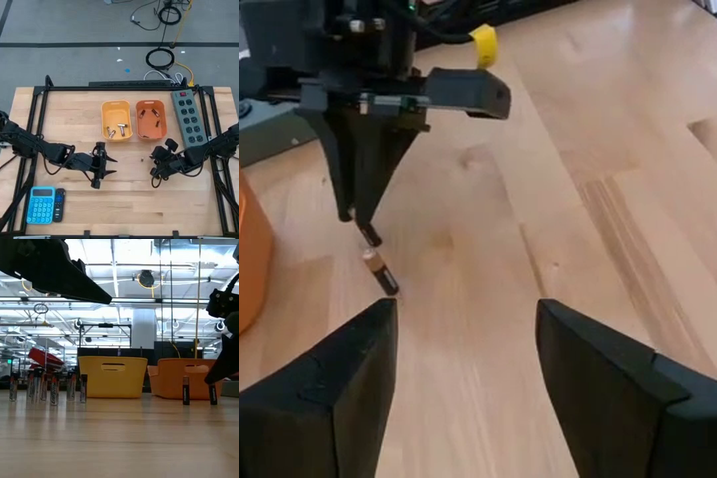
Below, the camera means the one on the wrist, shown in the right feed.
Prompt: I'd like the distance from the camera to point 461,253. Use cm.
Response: roughly 29.5 cm

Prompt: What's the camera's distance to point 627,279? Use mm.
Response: roughly 260 mm

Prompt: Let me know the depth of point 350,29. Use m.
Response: roughly 0.207 m

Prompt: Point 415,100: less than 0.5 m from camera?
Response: yes

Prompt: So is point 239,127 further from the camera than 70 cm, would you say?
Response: no

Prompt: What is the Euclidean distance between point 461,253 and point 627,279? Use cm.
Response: roughly 10.5 cm

